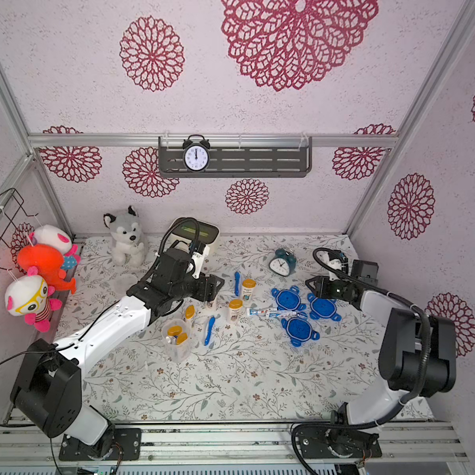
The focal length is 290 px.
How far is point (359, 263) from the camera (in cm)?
79.5
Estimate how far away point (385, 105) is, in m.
0.886
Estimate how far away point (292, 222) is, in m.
1.252
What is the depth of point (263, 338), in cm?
94.6
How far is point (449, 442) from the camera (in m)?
0.769
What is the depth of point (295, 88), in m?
0.848
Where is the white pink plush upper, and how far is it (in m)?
(47, 234), 0.957 m
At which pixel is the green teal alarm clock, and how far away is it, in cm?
(283, 263), 107.0 cm
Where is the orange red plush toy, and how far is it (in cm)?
(46, 258), 90.7 cm
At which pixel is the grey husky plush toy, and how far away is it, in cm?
(128, 243), 101.7 cm
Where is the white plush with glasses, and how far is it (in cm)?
(28, 295), 81.7 cm
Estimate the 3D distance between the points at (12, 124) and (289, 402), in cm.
114.6
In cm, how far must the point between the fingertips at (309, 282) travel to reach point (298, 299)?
8.7
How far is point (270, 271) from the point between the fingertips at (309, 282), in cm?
16.8
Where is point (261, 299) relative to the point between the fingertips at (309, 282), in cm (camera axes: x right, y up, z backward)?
-14.6, -6.2, -6.8
